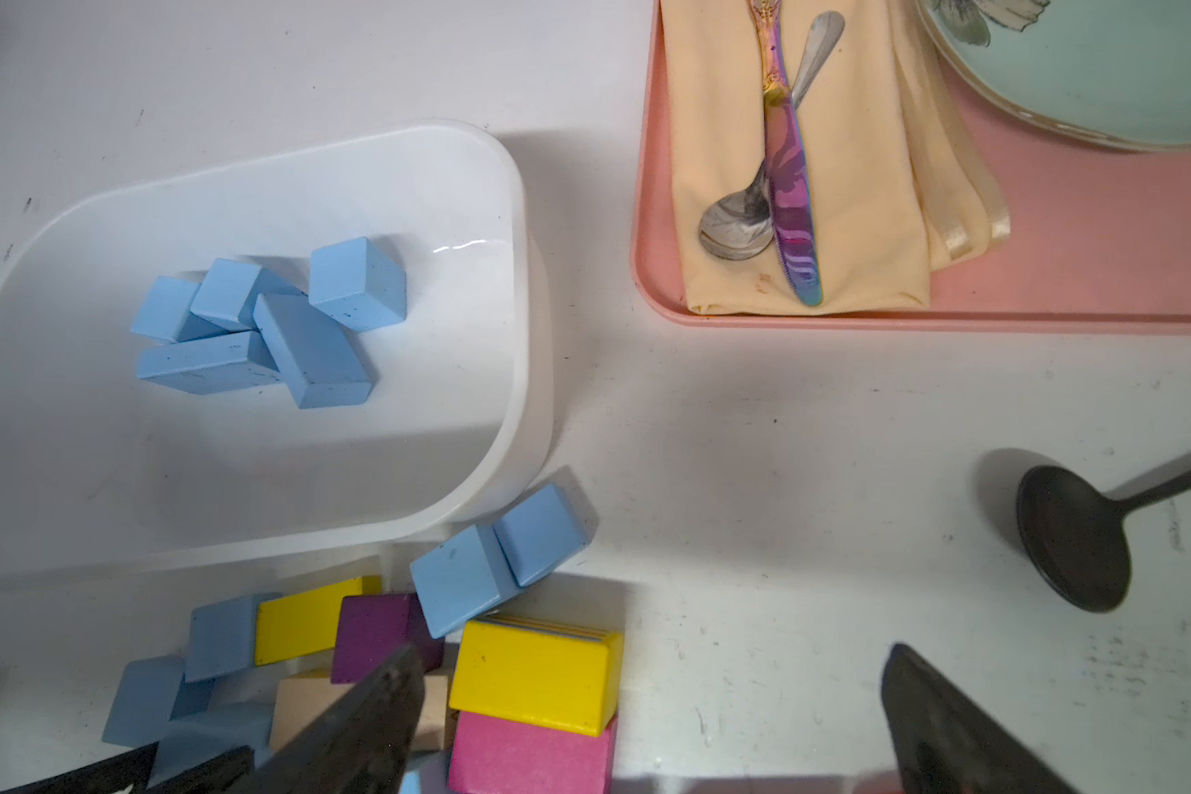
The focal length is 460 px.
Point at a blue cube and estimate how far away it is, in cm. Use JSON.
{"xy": [462, 577], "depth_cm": 17.9}
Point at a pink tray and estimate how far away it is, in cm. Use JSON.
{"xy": [1156, 244], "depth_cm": 20.7}
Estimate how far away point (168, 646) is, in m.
0.22
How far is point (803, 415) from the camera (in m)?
0.21
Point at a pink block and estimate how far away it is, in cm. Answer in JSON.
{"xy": [527, 765], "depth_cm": 17.0}
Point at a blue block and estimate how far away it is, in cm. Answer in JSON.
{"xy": [358, 280], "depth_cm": 22.0}
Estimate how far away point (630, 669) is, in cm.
19.0
